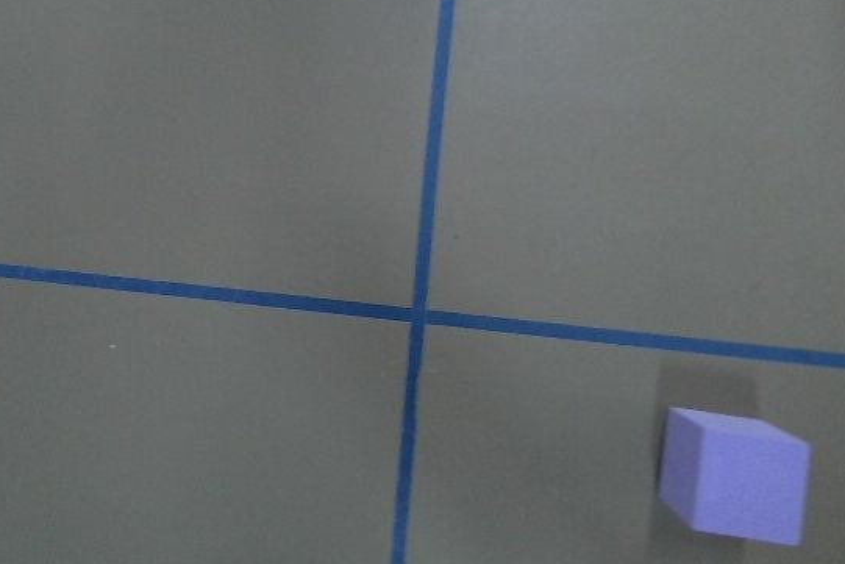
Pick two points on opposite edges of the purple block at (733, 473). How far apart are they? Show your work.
Physical size ≈ 7.4 cm
Edge pixels: (725, 536), (742, 417)
Size in pixels = √((742 - 725)² + (536 - 417)²) = 120 px
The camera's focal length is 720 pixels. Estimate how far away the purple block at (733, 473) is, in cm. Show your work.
Distance from the camera = focal length × physical size / size in pixels = 720 × 7.4 / 120 = 44.4 cm
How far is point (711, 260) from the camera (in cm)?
48.2
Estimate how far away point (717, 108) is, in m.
0.483
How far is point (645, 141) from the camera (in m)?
0.487
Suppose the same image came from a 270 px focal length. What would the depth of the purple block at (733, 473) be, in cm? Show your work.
Distance from the camera = focal length × physical size / size in pixels = 270 × 7.4 / 120 = 16.6 cm
